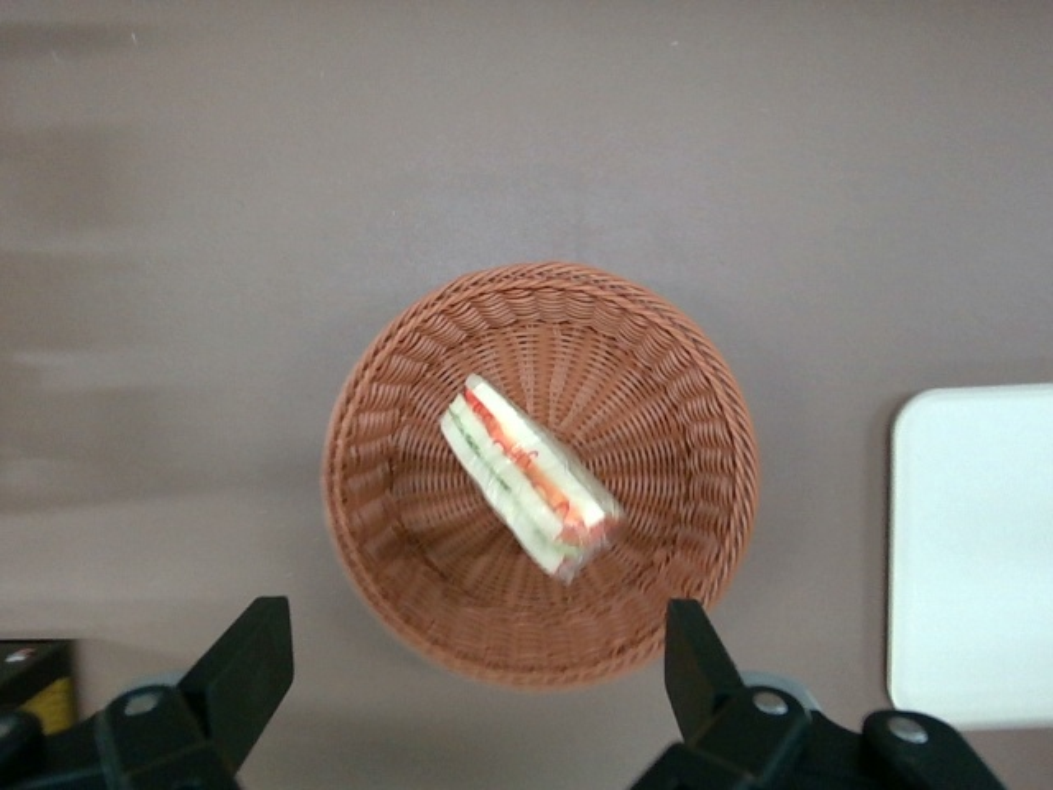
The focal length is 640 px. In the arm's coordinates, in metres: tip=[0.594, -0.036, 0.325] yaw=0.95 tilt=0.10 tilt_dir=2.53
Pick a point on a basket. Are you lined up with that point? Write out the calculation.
Basket: pixel (601, 361)
Spot straight below the gripper: (510, 460)
Gap right in the image: about 0.065 m
Gap up in the image: about 0.061 m
Image right, in the arm's axes = (cos(yaw), sin(yaw)) = (cos(0.95), sin(0.95)) = (0.582, 0.813)
Image up, in the arm's axes = (-sin(yaw), cos(yaw)) = (-0.813, 0.582)
Move = gap right * image right + gap up * image up = 0.065 * (0.582, 0.813) + 0.061 * (-0.813, 0.582) = (-0.012, 0.088) m
Target = tip + move = (0.594, -0.036) + (-0.012, 0.088) = (0.582, 0.052) m
Distance to move = sqrt((-0.012)^2 + 0.088^2) = 0.089 m
Lined up (within 0.02 m)? 0.089 >= 0.02, so no
